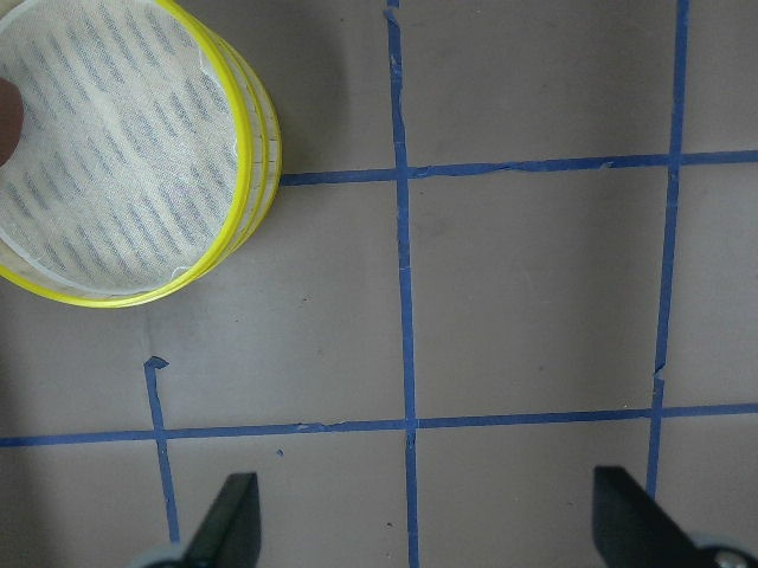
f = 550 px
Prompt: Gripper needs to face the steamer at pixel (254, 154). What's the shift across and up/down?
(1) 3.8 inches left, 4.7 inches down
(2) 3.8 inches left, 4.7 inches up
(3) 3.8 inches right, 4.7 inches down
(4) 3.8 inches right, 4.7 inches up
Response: 2

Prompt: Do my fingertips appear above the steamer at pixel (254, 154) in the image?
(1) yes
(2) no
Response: 2

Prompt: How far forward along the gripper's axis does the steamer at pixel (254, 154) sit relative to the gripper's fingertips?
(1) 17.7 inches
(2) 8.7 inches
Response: 2

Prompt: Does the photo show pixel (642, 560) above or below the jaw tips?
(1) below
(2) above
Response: 1

